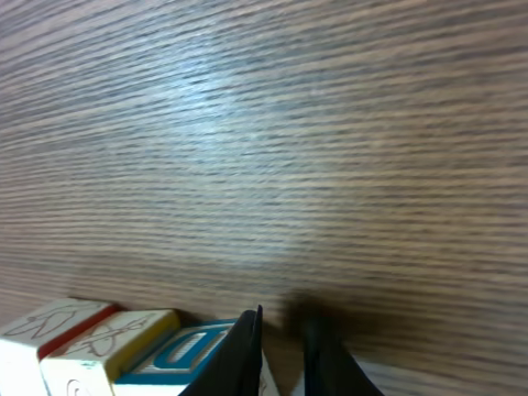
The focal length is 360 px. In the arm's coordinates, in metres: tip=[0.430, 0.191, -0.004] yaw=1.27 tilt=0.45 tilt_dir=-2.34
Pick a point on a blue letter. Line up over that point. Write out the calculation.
Blue letter: pixel (185, 354)
Spot straight below the gripper: (292, 314)
Offset right in the image ≈ -0.026 m
Offset up in the image ≈ -0.010 m
Image right, in the arm's axes = (cos(yaw), sin(yaw)) = (cos(1.27), sin(1.27)) = (0.296, 0.955)
Image up, in the arm's axes = (-sin(yaw), cos(yaw)) = (-0.955, 0.296)
Move = offset right * image right + offset up * image up = -0.026 * (0.296, 0.955) + (-0.010) * (-0.955, 0.296) = (0.002, -0.028) m
Target = tip + move = (0.430, 0.191) + (0.002, -0.028) = (0.432, 0.163) m
Length of the move = sqrt(0.002^2 + (-0.028)^2) = 0.028 m
Lined up already (within 0.02 m)? 0.028 >= 0.02, so no
